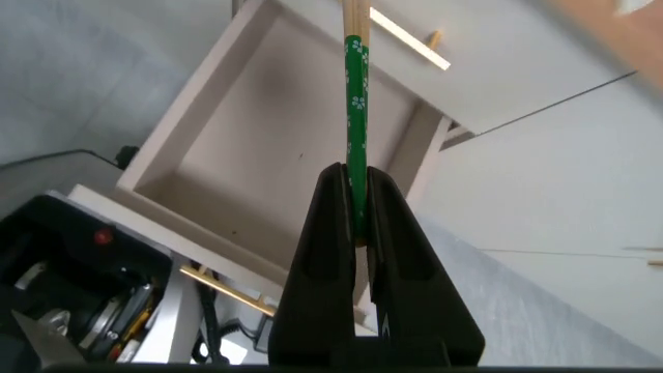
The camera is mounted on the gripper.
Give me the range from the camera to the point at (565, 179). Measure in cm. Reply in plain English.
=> From the viewpoint of this photo, the point at (565, 179) is 56.2 centimeters away.
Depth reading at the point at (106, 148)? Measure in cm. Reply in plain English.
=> From the viewpoint of this photo, the point at (106, 148) is 86.2 centimeters away.
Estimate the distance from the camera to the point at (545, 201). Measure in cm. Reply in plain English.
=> From the viewpoint of this photo, the point at (545, 201) is 66.2 centimeters away.
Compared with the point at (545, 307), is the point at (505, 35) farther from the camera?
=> No
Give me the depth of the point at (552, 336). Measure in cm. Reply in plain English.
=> The depth of the point at (552, 336) is 117.0 centimeters.
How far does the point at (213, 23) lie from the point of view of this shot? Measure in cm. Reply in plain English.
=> The photo places the point at (213, 23) at a depth of 54.7 centimeters.
